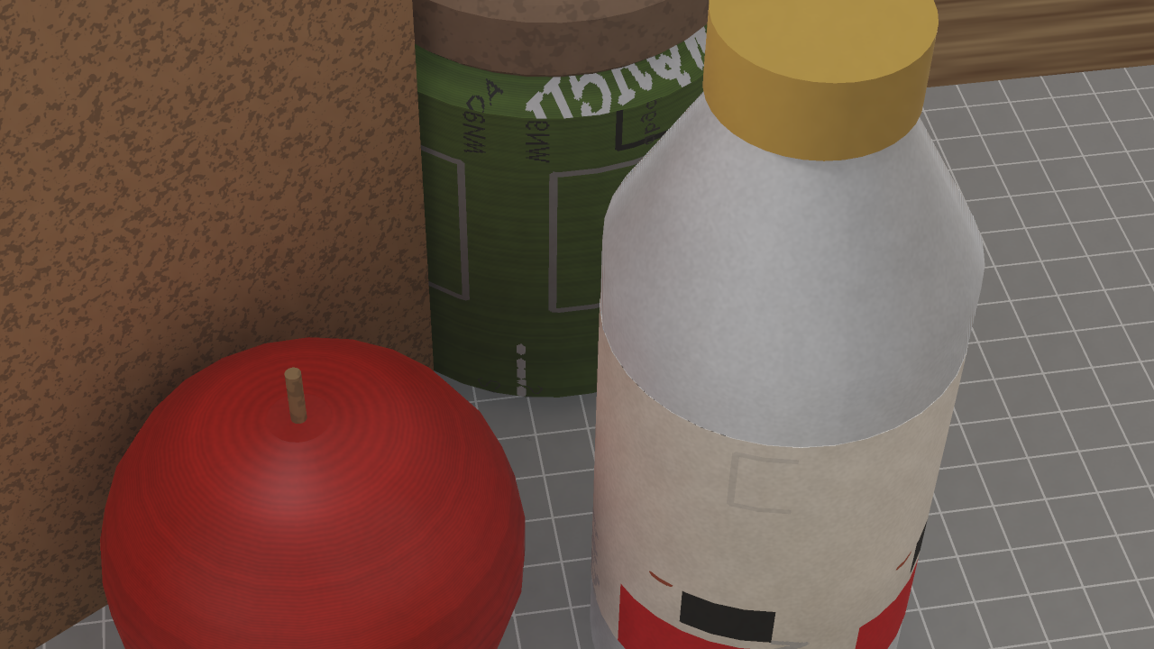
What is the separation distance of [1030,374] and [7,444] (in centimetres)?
20.3

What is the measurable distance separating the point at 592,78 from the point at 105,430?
10.2 cm

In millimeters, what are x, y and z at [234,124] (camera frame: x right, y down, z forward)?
(-54, -31, 304)

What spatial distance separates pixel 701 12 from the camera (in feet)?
1.09

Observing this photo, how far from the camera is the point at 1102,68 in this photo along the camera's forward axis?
0.46 metres

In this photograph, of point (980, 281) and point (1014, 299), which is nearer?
point (980, 281)

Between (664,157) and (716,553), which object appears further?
(716,553)

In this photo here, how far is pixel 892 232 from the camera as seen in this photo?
26.0 cm

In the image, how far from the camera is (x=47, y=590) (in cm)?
33.8

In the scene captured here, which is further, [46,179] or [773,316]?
[46,179]

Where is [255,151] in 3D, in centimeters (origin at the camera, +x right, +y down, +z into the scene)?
(-5.2, -2.8, 31.0)

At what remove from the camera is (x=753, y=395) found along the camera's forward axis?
267mm

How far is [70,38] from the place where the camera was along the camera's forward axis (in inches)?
10.70

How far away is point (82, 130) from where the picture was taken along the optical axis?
28.3 cm

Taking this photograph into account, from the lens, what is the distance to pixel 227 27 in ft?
0.95

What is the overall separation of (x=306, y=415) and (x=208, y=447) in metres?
0.02

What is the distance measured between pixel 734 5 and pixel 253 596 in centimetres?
11.3

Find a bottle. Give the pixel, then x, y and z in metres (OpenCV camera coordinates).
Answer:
[780, 340], at (0.028, 0.002, 0.262)
